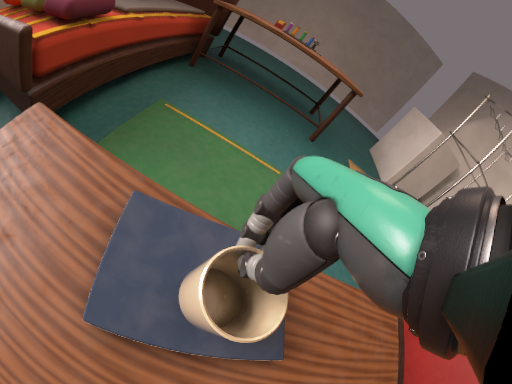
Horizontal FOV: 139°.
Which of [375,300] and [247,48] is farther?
[247,48]

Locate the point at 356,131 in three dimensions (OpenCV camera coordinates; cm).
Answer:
(209.0, -125.8, 394.2)

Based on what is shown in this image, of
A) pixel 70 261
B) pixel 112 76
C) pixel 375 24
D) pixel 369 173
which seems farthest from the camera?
pixel 375 24

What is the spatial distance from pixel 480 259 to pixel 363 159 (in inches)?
135.30

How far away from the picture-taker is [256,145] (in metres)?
1.615

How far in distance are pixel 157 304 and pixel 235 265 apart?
0.124 meters

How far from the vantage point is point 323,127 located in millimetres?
2084

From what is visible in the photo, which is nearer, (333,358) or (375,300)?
(375,300)

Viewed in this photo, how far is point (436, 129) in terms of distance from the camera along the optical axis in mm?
2154

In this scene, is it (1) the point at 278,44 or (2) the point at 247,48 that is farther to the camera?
(1) the point at 278,44

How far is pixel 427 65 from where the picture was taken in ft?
12.525

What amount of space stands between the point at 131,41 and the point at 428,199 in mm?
4459

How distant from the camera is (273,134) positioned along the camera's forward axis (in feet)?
6.125

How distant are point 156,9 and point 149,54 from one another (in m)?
0.412

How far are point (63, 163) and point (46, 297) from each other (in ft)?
0.795

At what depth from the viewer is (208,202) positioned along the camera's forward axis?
1.049 meters

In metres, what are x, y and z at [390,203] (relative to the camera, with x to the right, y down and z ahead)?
(0.053, 0.005, 0.071)

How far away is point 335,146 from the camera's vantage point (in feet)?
8.498

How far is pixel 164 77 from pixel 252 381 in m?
2.017

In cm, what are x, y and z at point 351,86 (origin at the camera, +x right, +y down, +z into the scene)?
(90.1, -99.6, 168.8)

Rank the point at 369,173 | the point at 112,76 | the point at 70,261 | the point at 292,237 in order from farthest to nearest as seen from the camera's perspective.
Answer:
the point at 369,173
the point at 112,76
the point at 70,261
the point at 292,237

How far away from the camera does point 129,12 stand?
2.885 feet

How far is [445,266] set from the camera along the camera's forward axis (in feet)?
0.127
